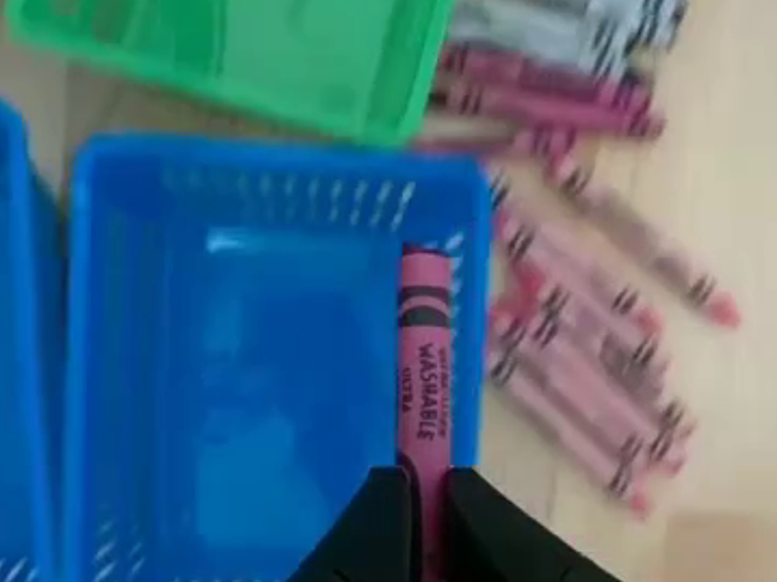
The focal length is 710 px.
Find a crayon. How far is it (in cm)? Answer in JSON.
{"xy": [591, 195], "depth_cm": 25.3}
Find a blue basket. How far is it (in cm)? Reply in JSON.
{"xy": [241, 236], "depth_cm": 24.1}
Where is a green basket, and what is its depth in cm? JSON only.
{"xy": [312, 53], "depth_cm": 23.9}
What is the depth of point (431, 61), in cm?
19.2
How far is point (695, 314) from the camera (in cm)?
26.0
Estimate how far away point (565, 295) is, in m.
0.251
